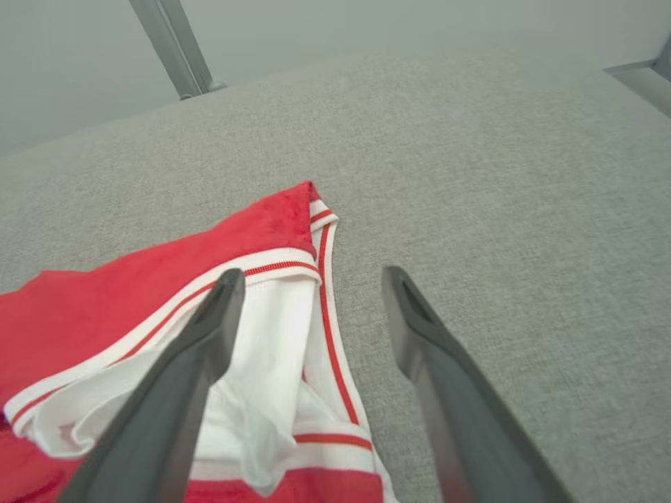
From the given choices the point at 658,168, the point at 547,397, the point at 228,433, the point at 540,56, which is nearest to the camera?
the point at 228,433

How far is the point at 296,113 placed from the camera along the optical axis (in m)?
0.299

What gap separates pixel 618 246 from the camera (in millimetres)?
194

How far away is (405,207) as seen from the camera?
220mm

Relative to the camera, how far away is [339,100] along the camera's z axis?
302mm

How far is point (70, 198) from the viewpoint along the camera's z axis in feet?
0.868

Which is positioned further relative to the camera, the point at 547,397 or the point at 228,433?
the point at 547,397

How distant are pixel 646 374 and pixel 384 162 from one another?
0.177 m

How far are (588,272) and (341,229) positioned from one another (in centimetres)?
13.0

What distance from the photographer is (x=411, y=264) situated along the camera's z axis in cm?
19.6

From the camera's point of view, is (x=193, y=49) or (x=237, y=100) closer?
(x=237, y=100)

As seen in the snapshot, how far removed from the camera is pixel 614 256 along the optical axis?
191mm

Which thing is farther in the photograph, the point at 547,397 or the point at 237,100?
the point at 237,100

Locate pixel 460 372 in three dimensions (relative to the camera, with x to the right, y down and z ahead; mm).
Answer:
(26, 25, 73)

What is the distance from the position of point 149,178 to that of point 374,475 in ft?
0.845

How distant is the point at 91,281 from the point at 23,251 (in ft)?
0.334

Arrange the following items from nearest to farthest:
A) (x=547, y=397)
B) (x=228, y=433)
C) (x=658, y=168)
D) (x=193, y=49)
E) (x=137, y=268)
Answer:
(x=228, y=433)
(x=547, y=397)
(x=137, y=268)
(x=658, y=168)
(x=193, y=49)

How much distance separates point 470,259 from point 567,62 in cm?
23.9

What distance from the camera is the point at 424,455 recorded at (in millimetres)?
147

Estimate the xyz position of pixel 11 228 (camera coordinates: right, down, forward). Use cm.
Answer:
(-26.6, -1.9, 25.1)

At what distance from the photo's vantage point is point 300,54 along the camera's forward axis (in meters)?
0.631

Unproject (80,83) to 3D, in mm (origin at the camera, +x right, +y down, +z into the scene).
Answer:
(-464, -309, 573)
